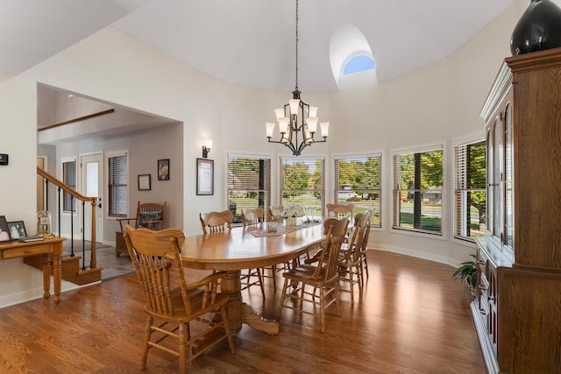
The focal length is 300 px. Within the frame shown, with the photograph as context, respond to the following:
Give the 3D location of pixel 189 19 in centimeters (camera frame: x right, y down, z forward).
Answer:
(-144, -266, 479)

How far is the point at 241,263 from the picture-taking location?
6.84 ft

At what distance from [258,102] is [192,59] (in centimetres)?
163

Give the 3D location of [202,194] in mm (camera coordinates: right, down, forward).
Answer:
(-1457, 132, 5672)

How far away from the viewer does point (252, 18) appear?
5305 millimetres

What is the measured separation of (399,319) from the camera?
2.87 m

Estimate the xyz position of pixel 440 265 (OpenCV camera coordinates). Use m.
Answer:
(2.57, 1.27, 4.84)

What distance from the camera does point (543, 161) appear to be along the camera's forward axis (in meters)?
1.70

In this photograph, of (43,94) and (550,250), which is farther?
(43,94)

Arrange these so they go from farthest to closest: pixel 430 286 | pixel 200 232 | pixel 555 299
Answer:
pixel 200 232
pixel 430 286
pixel 555 299

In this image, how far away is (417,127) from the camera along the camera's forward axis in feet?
17.9

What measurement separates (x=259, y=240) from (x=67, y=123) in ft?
20.7

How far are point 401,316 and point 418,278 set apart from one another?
1.40 meters

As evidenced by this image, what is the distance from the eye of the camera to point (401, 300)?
11.0 feet

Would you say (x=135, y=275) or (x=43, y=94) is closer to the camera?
(x=135, y=275)

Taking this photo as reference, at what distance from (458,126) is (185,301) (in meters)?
4.72

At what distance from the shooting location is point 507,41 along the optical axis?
12.6 ft

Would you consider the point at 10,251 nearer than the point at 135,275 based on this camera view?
Yes

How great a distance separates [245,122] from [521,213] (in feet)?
17.3

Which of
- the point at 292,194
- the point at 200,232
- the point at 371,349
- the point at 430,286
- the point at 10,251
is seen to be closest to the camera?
the point at 371,349

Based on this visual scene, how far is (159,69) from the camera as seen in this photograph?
16.1 ft

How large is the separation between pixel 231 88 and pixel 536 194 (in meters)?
5.45

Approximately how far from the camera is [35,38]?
2.36 m
